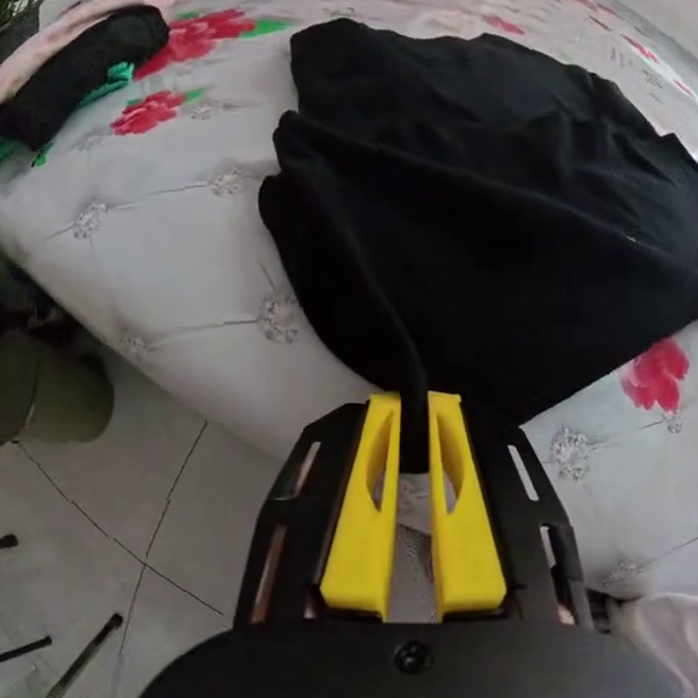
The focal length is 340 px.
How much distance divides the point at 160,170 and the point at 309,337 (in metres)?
0.187

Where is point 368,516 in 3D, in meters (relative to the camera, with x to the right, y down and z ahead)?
(0.004, 0.038, 0.072)

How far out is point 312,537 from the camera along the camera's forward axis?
0.068m

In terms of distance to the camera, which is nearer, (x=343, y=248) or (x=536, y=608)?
(x=536, y=608)

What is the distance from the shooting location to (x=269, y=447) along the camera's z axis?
0.188m

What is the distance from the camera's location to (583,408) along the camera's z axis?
0.578 feet

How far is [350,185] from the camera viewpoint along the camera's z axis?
0.689 feet

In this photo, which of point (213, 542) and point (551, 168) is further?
point (213, 542)

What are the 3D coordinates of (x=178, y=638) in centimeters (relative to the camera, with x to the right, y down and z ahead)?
(-57.1, 81.5, 72.0)

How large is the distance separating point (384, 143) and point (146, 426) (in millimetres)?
1008

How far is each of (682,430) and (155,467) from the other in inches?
44.45

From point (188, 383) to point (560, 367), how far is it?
222mm

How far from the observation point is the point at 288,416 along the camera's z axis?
0.178 m

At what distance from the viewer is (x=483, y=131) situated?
9.27 inches

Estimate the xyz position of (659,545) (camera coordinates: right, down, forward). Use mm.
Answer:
(217, 137, 144)

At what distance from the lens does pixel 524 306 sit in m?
0.183

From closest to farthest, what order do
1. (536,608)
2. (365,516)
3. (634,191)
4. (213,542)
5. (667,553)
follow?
(536,608), (365,516), (667,553), (634,191), (213,542)

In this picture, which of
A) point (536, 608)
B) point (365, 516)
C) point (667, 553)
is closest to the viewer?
point (536, 608)

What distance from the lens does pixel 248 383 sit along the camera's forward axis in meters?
0.182

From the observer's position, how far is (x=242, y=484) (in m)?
0.876

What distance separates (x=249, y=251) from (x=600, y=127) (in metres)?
0.366

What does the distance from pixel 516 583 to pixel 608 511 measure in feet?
0.570
